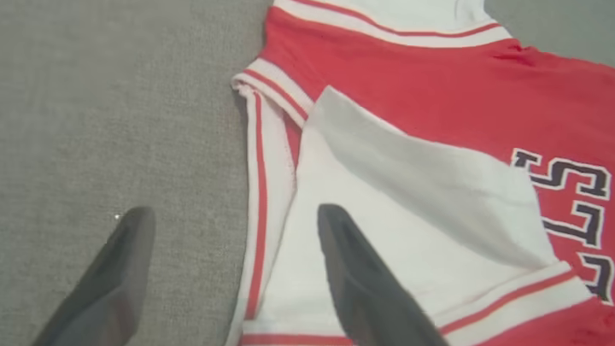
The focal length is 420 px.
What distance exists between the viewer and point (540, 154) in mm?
264

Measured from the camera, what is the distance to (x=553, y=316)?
0.20m

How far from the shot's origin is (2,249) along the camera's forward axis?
14.1 cm

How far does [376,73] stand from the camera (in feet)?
0.81

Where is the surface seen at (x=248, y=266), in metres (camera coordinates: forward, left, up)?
(0.171, 0.024, -0.039)

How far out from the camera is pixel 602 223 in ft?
0.83

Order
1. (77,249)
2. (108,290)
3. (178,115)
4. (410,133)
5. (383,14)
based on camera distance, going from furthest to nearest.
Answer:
(383,14)
(410,133)
(178,115)
(77,249)
(108,290)

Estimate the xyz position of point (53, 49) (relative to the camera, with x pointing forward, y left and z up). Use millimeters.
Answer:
(188, 123, 61)

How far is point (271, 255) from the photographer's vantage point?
175 mm

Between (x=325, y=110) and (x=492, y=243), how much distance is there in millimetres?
100

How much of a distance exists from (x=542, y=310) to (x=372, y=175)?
0.10 metres

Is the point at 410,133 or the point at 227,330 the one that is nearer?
the point at 227,330

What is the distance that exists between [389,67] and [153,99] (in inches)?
5.43

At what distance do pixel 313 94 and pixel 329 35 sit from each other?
4.8 centimetres

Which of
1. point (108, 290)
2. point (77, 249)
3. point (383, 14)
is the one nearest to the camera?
point (108, 290)

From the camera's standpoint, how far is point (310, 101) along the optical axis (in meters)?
0.21

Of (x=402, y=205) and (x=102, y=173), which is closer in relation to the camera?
(x=102, y=173)

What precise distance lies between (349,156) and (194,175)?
3.04 inches

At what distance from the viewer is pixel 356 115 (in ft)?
0.68

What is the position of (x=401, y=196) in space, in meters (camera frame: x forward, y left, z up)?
(0.214, -0.046, -0.012)

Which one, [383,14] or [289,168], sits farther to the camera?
[383,14]

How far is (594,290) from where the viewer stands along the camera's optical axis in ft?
0.75

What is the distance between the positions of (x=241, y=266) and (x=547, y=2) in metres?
0.36
